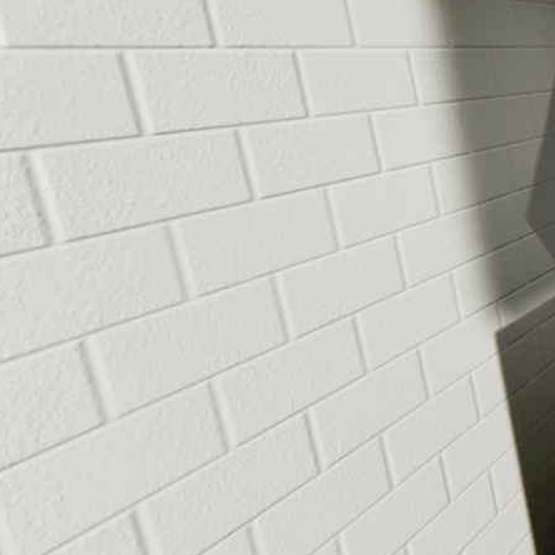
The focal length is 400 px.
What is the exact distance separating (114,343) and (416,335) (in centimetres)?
80

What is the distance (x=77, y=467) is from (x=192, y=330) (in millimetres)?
303

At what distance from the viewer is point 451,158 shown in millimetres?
1215

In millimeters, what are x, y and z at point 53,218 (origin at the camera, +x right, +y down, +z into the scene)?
(-388, -104, 698)

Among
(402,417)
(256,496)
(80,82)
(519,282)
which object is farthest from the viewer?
(519,282)

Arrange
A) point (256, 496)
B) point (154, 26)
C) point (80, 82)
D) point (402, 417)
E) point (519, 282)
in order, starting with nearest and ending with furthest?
point (80, 82) < point (154, 26) < point (256, 496) < point (402, 417) < point (519, 282)

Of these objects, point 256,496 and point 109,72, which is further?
point 256,496

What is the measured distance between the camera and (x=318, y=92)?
96 centimetres

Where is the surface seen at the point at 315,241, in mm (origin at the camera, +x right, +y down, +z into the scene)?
(92, -91, 970)

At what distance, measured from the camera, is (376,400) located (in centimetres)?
108

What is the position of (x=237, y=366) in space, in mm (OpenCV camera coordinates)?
(-85, 188, 880)

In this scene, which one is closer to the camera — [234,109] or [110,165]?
[110,165]

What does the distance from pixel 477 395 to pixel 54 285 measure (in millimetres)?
1243

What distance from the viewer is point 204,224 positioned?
0.83 m

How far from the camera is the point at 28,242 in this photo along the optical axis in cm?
68

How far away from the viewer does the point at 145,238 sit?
77cm

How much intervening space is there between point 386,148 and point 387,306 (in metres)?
0.43

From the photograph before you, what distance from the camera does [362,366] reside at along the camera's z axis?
1056 mm

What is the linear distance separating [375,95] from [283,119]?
31 centimetres

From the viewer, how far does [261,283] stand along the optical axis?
90cm

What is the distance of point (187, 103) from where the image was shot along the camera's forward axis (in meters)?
0.80

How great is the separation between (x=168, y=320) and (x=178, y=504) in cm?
36
